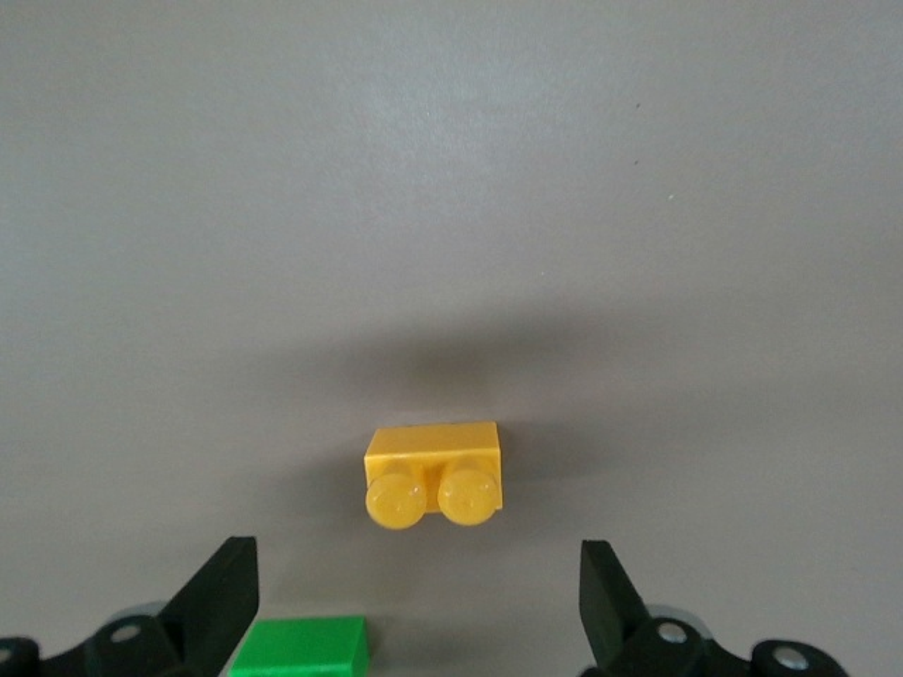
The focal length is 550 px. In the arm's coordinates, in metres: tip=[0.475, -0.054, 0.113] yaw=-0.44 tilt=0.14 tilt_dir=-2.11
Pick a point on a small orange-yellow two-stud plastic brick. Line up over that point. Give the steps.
Small orange-yellow two-stud plastic brick: pixel (425, 468)
Going straight down, the gripper lands at: (438, 411)
Offset right in the picture ~ -0.005 m
Offset up in the picture ~ -0.016 m
Picture right, in the arm's axes = (cos(yaw), sin(yaw)) = (cos(-0.44), sin(-0.44)) = (0.905, -0.426)
Picture up, in the arm's axes = (-sin(yaw), cos(yaw)) = (0.426, 0.905)
Move = offset right * picture right + offset up * picture up = -0.005 * (0.905, -0.426) + (-0.016) * (0.426, 0.905) = (-0.011, -0.012) m
New position = tip + move = (0.475, -0.054) + (-0.011, -0.012) = (0.464, -0.066) m
Distance to move = sqrt((-0.011)**2 + (-0.012)**2) = 0.016 m
Lined up before the move (within 0.02 m)? 0.016 < 0.02, so yes
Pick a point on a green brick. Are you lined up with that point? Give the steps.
Green brick: pixel (287, 648)
Going straight down, the gripper lands at: (438, 411)
Offset right in the picture ~ -0.084 m
Offset up in the picture ~ -0.125 m
Picture right, in the arm's axes = (cos(yaw), sin(yaw)) = (cos(-0.44), sin(-0.44)) = (0.905, -0.426)
Picture up, in the arm's axes = (-sin(yaw), cos(yaw)) = (0.426, 0.905)
Move = offset right * picture right + offset up * picture up = -0.084 * (0.905, -0.426) + (-0.125) * (0.426, 0.905) = (-0.129, -0.077) m
New position = tip + move = (0.475, -0.054) + (-0.129, -0.077) = (0.346, -0.131) m
Distance to move = sqrt((-0.129)**2 + (-0.077)**2) = 0.150 m
Lined up (within 0.02 m)? 0.150 >= 0.02, so no
